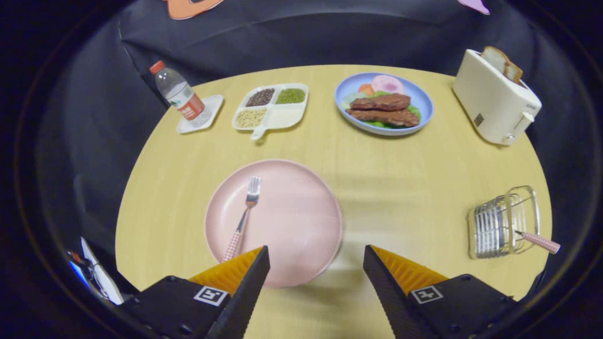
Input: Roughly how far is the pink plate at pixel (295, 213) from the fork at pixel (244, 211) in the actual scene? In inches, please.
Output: 3.3 inches
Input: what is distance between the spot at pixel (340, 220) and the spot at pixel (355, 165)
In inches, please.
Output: 4.6 inches
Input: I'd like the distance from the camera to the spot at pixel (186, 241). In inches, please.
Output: 11.4 inches
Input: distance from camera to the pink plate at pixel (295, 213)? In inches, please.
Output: 10.9 inches
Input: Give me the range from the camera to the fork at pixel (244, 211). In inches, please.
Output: 11.4 inches
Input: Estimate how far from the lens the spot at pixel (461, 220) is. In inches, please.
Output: 8.4 inches
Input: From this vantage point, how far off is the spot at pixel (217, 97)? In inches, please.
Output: 18.6 inches
